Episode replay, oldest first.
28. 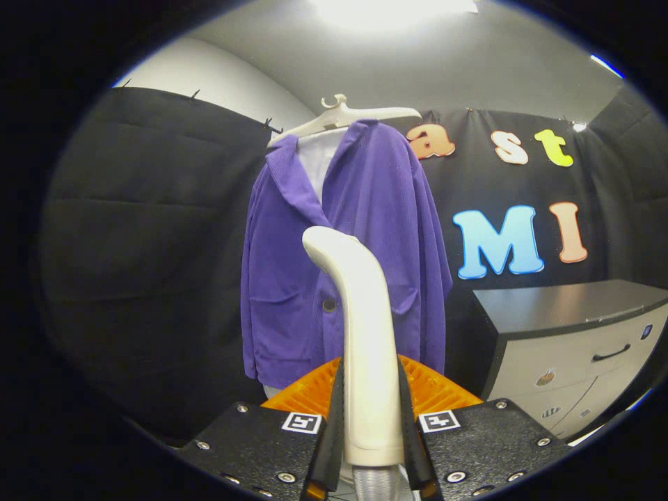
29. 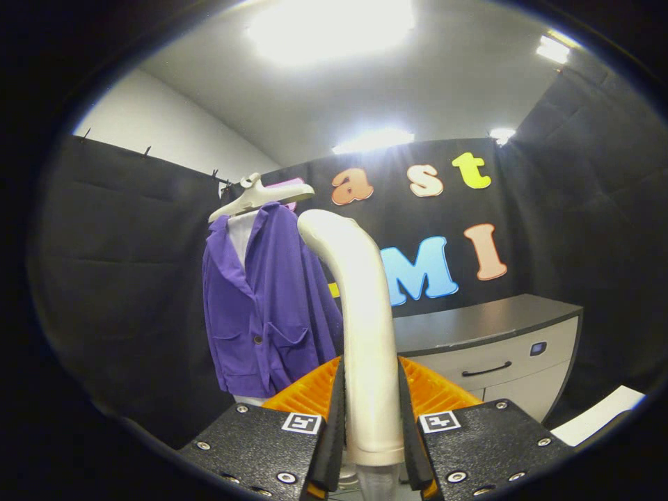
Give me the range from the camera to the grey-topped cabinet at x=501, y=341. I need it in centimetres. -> 32.9
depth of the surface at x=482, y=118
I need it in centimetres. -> 210.2
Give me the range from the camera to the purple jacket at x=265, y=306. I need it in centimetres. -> 50.3
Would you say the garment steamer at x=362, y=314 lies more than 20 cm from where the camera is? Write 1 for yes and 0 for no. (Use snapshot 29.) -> 0
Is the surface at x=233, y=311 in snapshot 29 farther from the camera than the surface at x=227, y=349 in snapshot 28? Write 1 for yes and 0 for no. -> 0
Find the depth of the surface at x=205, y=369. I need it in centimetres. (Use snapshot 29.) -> 87.1
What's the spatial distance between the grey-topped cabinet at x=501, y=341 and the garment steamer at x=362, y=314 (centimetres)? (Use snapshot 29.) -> 41.3
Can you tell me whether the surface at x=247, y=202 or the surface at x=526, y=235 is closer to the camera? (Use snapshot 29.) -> surface at x=247, y=202
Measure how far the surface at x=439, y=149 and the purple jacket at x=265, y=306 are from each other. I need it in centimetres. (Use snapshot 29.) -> 124.3
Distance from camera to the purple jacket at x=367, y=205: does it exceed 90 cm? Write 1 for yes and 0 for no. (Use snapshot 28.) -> 0
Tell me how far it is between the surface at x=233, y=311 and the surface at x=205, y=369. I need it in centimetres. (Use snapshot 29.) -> 72.5
